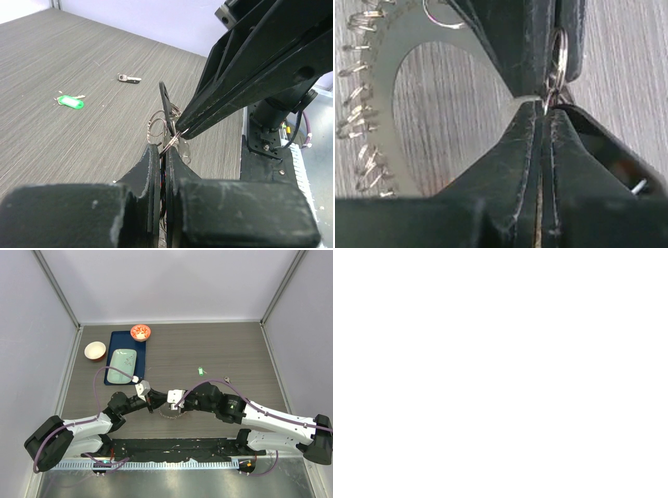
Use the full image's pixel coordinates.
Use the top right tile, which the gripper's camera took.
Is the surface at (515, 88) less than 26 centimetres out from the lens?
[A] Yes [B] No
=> A
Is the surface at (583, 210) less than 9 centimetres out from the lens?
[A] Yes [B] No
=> A
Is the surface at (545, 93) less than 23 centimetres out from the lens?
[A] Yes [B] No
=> A
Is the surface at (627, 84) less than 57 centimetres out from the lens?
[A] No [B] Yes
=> B
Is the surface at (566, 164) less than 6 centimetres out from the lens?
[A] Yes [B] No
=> B
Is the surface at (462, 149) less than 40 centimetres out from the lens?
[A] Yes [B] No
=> A
